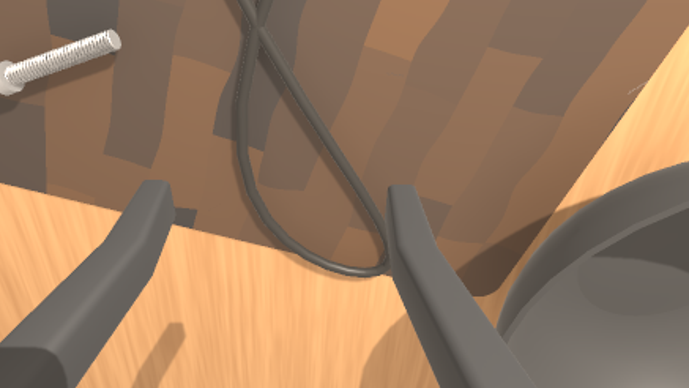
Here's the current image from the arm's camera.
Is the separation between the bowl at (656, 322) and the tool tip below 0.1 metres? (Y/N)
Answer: N
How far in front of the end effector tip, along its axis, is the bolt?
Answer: ~0.089 metres
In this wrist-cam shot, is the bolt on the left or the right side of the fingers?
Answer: left
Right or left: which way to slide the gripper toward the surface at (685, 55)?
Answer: right
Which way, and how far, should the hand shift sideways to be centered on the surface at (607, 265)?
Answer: 0.147 metres right
